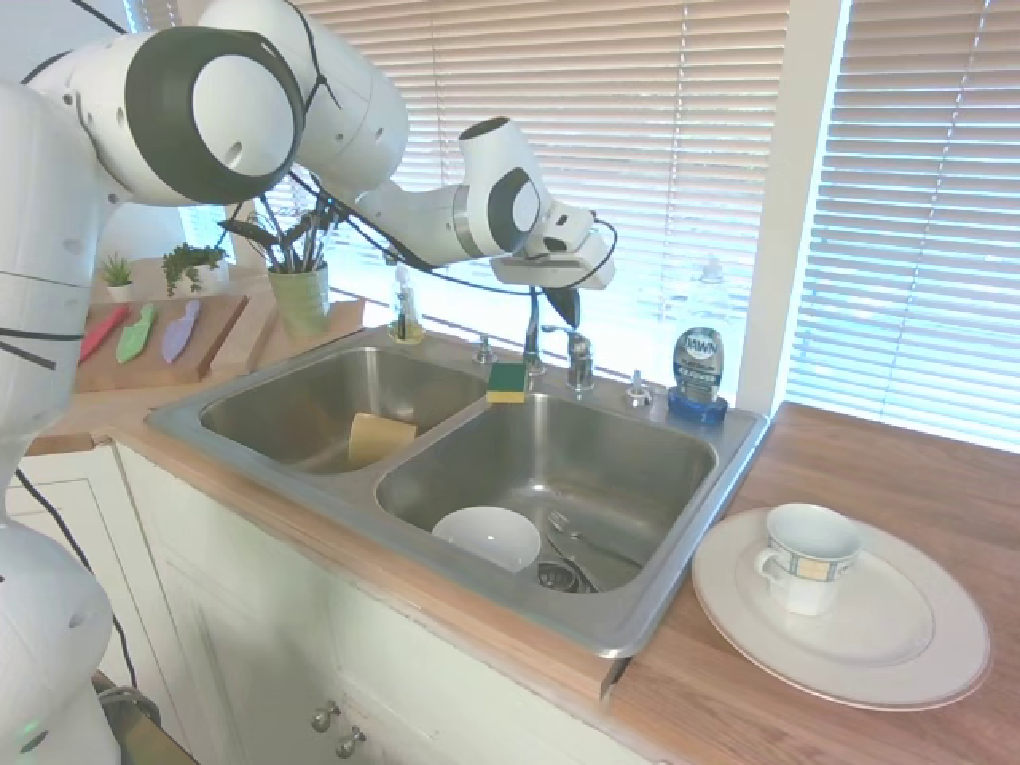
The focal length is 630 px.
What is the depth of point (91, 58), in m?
0.39
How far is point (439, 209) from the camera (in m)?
0.74
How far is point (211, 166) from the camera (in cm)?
37.0
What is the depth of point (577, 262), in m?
0.84
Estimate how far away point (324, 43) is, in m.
0.47
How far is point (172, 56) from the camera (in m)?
0.35
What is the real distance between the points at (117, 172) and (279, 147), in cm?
10.7
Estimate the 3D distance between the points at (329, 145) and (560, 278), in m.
0.44
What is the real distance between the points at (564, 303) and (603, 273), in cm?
11.4
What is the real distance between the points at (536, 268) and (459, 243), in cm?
18.5
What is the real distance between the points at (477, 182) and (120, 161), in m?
0.41
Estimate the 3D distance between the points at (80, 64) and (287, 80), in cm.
12.5
